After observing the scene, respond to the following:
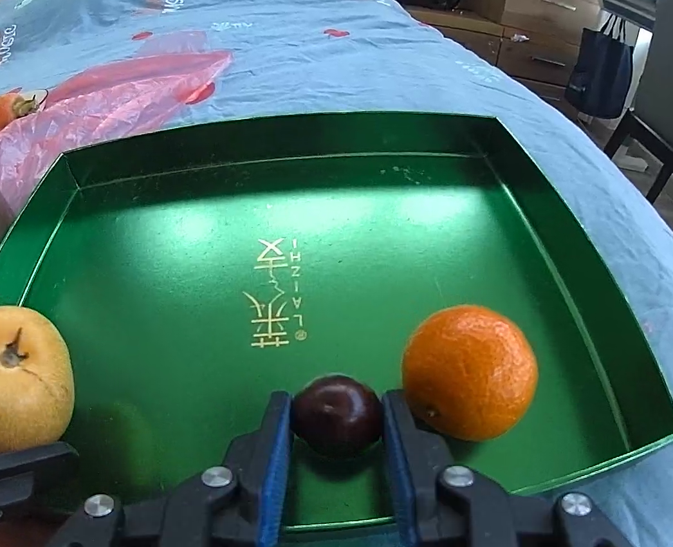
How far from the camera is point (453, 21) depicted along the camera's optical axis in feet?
3.839

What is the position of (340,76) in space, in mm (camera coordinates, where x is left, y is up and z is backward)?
(-4, 196, -361)

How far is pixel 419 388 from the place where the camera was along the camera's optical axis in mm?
116

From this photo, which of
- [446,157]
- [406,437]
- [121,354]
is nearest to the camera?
[406,437]

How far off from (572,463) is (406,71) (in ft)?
1.312

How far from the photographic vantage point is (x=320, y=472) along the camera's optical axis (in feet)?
0.391

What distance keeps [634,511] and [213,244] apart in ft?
0.738

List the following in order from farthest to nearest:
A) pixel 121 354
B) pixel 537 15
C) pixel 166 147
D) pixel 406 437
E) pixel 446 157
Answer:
pixel 537 15
pixel 446 157
pixel 166 147
pixel 121 354
pixel 406 437

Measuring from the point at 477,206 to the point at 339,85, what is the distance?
7.91 inches

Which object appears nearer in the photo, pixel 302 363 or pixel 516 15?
pixel 302 363

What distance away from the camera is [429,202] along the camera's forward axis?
218 mm

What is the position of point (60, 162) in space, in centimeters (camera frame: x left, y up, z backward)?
(18.4, 7.8, -21.1)

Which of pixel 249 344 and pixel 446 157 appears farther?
pixel 446 157

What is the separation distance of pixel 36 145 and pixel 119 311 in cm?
21.4

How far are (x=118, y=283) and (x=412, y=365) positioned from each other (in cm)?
14.5

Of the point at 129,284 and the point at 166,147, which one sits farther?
the point at 166,147

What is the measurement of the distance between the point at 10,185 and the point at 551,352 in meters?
0.370

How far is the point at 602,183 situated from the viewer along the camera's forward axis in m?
0.237

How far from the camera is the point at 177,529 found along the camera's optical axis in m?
0.058

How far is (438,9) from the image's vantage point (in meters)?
1.230

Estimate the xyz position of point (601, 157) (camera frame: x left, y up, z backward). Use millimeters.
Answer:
(-236, 108, -287)

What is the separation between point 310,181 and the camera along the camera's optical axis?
229mm

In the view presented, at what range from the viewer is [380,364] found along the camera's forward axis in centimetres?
14.9
